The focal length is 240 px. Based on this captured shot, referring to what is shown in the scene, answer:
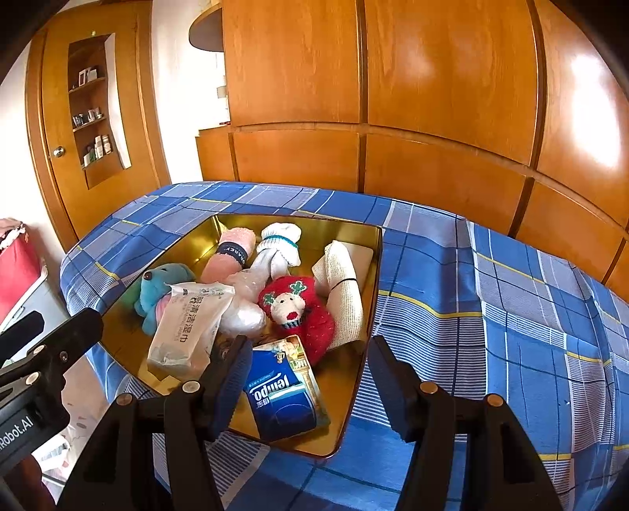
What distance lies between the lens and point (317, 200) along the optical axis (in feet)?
1.606

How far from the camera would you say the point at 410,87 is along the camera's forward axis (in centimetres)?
33.7

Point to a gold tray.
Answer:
(369, 275)

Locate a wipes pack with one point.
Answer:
[189,326]

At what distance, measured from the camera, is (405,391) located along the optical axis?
7.3 cm

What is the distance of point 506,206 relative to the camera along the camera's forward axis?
37.8 centimetres

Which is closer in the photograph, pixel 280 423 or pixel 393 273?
pixel 280 423

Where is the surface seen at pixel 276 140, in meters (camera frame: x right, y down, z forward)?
(-0.085, -0.344, 0.549)

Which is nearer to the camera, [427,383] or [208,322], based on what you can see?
[427,383]

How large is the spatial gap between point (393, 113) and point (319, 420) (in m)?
0.521

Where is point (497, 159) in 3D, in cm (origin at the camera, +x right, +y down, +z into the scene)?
(37.8, -23.3, 33.5)

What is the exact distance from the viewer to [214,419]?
0.064m

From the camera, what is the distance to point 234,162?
65.4cm

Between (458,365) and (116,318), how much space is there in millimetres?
382

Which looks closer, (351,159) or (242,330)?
(242,330)

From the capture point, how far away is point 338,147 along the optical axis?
496 mm

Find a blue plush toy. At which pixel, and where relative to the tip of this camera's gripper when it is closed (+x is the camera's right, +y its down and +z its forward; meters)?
[157,283], offset (-0.167, -0.027, 0.097)

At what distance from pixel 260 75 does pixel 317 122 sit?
205mm

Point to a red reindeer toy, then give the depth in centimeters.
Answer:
(299, 310), 22.5 centimeters

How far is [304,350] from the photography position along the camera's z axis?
179 mm

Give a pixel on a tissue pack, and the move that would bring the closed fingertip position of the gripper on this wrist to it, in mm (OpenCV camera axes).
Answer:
(281, 393), offset (-21, 47, 25)

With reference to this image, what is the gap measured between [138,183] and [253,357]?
6.255 feet
